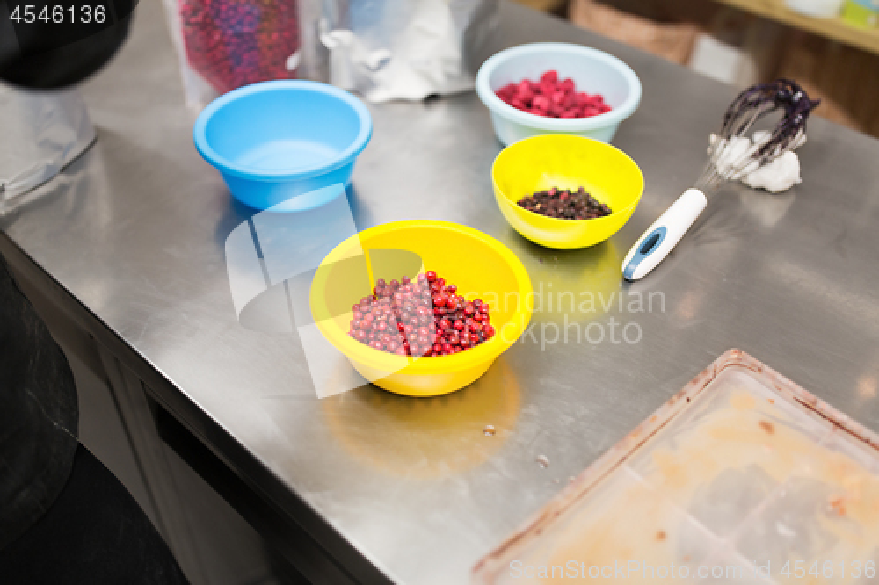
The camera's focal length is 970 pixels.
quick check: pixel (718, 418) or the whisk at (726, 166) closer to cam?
pixel (718, 418)
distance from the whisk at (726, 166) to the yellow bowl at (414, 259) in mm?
347
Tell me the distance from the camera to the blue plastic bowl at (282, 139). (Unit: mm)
1018
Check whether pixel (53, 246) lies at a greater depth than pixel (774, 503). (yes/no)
yes
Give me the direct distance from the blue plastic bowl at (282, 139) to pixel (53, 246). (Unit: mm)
254
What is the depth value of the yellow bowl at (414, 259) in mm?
876
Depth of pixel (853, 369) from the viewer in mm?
827
